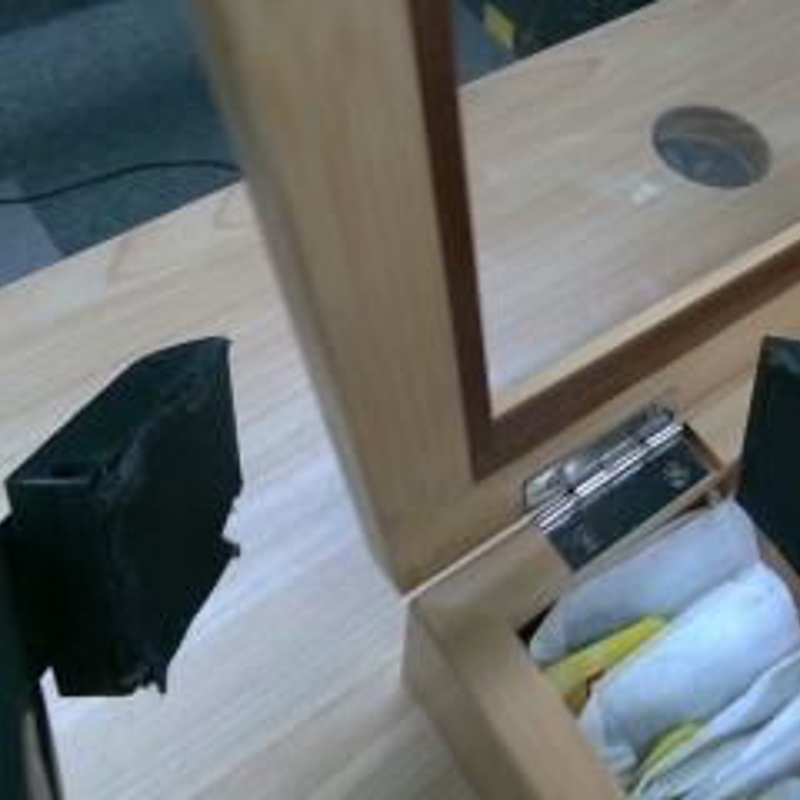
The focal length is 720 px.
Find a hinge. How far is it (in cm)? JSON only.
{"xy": [598, 491], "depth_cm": 13.7}
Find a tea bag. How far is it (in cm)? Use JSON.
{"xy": [738, 635], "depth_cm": 15.0}
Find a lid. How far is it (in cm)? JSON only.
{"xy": [501, 325], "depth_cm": 24.7}
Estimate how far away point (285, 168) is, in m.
0.07
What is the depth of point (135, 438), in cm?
7.5
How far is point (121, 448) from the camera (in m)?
0.07
